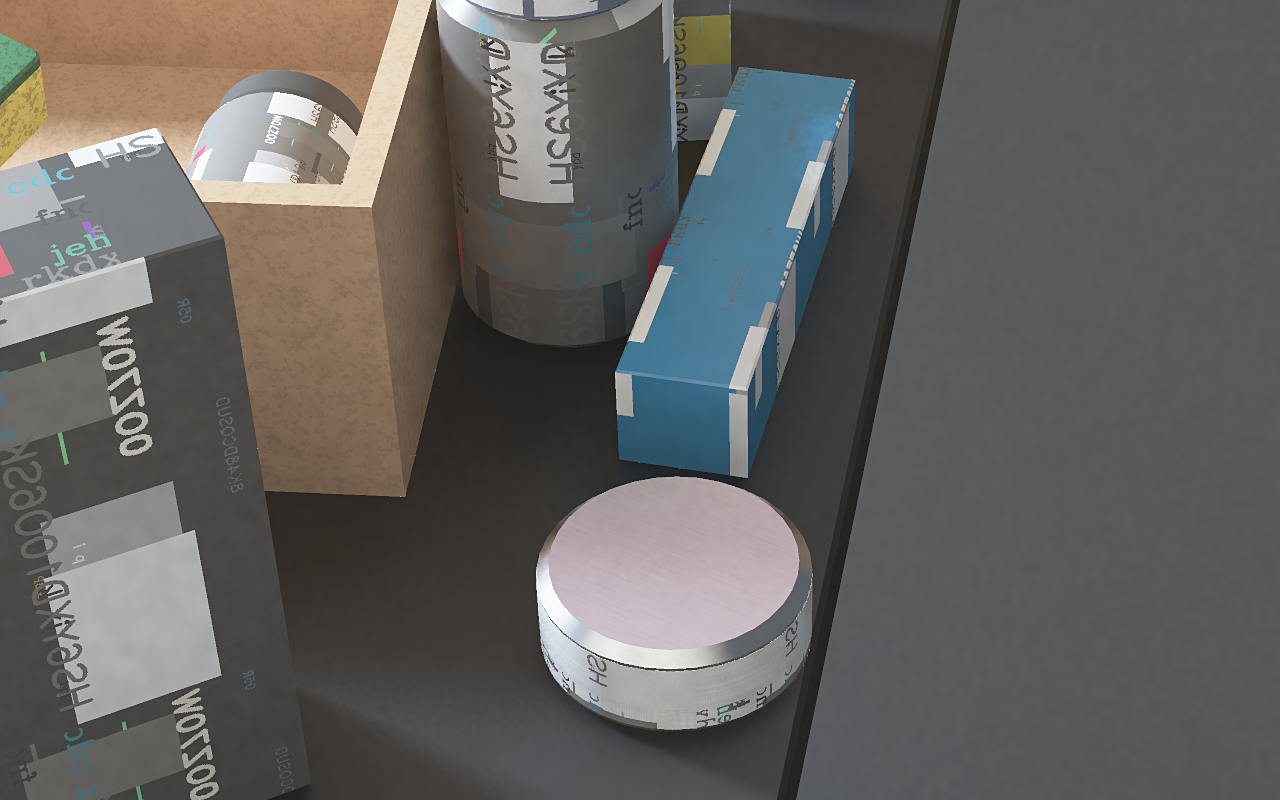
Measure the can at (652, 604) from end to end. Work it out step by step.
Real size ≈ 8.3 cm
Opposite edges: (538, 604), (811, 604)
Size in the image = 811 - 538 = 273 px
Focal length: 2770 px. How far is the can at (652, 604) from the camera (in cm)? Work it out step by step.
Depth = focal length × real size / size in the image = 2770 × 8.3 / 273 = 84.2 cm
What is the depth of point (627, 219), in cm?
95.0
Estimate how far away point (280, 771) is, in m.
0.821
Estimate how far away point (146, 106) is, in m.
1.106
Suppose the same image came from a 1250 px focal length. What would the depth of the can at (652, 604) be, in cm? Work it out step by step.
Depth = focal length × real size / size in the image = 1250 × 8.3 / 273 = 38.0 cm
